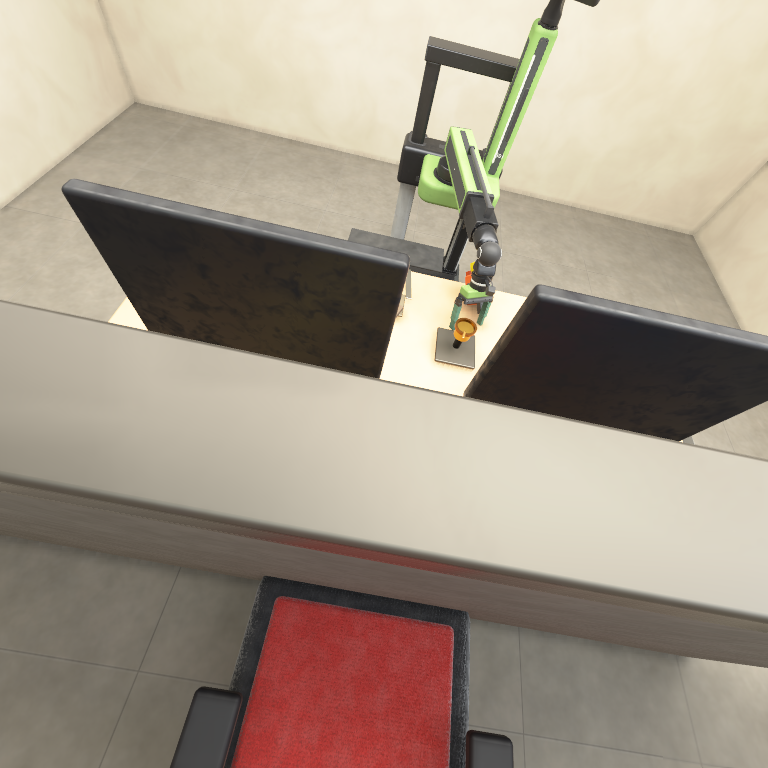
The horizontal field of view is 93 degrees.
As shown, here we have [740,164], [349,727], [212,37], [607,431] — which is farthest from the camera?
[740,164]

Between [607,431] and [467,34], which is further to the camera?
[467,34]

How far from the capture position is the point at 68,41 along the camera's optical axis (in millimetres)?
2478

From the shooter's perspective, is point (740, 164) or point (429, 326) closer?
point (429, 326)

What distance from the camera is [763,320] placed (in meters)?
2.625

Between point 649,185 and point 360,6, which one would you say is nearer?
point 360,6

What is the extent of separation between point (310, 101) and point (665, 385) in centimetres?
343.7

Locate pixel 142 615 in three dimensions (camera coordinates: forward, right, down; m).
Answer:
(1.342, -0.896, 0.859)

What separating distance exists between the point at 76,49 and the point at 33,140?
2.555ft

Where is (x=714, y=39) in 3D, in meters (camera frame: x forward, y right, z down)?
(2.338, 2.137, -2.228)

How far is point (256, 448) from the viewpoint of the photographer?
0.696 ft

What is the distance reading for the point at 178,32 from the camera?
2711 mm

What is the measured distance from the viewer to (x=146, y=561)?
1.431 m

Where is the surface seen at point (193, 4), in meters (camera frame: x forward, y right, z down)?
(2.567, -1.353, -2.695)

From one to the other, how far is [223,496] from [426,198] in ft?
5.347

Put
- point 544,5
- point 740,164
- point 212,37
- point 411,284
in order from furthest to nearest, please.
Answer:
point 740,164, point 212,37, point 544,5, point 411,284

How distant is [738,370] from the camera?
62.1cm

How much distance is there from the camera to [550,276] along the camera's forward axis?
2759mm

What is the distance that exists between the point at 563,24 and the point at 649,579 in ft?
11.337

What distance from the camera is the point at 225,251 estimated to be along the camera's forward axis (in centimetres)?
56.8

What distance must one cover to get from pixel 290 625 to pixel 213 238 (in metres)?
0.936

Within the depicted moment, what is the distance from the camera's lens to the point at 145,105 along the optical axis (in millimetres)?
3151

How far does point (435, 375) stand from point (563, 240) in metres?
2.567
